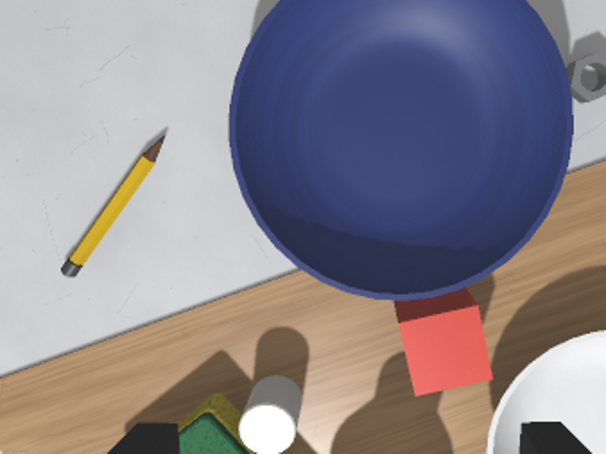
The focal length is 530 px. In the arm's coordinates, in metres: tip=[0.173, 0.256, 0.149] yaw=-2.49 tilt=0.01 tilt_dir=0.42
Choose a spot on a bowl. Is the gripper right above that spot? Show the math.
Bowl: pixel (400, 124)
Spot straight below the gripper: (354, 291)
Gap right in the picture ~ 0.021 m
Gap up in the picture ~ 0.073 m
Picture right, in the arm's axes = (cos(yaw), sin(yaw)) = (cos(-2.49), sin(-2.49)) = (-0.795, -0.606)
Picture up, in the arm's axes = (-sin(yaw), cos(yaw)) = (0.606, -0.795)
Move = gap right * picture right + gap up * picture up = 0.021 * (-0.795, -0.606) + 0.073 * (0.606, -0.795) = (0.028, -0.071) m
Target = tip + move = (0.173, 0.256) + (0.028, -0.071) = (0.201, 0.185) m
Length of the move = sqrt(0.028**2 + (-0.071)**2) = 0.076 m
Lined up (within 0.02 m)? 0.076 >= 0.02, so no
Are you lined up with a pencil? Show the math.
Pencil: pixel (112, 210)
Spot straight below the gripper: (354, 291)
Gap right in the picture ~ -0.116 m
Gap up in the picture ~ 0.032 m
Picture right, in the arm's axes = (cos(yaw), sin(yaw)) = (cos(-2.49), sin(-2.49)) = (-0.795, -0.606)
Picture up, in the arm's axes = (-sin(yaw), cos(yaw)) = (0.606, -0.795)
Move = gap right * picture right + gap up * picture up = -0.116 * (-0.795, -0.606) + 0.032 * (0.606, -0.795) = (0.112, 0.045) m
Target = tip + move = (0.173, 0.256) + (0.112, 0.045) = (0.285, 0.301) m
Length of the move = sqrt(0.112**2 + 0.045**2) = 0.121 m
Lined up (within 0.02 m)? 0.121 >= 0.02, so no
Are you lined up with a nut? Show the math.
Nut: pixel (603, 72)
Spot straight below the gripper: (354, 291)
Gap right in the picture ~ 0.114 m
Gap up in the picture ~ 0.098 m
Picture right, in the arm's axes = (cos(yaw), sin(yaw)) = (cos(-2.49), sin(-2.49)) = (-0.795, -0.606)
Picture up, in the arm's axes = (-sin(yaw), cos(yaw)) = (0.606, -0.795)
Move = gap right * picture right + gap up * picture up = 0.114 * (-0.795, -0.606) + 0.098 * (0.606, -0.795) = (-0.031, -0.147) m
Target = tip + move = (0.173, 0.256) + (-0.031, -0.147) = (0.142, 0.109) m
Length of the move = sqrt((-0.031)**2 + (-0.147)**2) = 0.150 m
Lined up (within 0.02 m)? 0.150 >= 0.02, so no
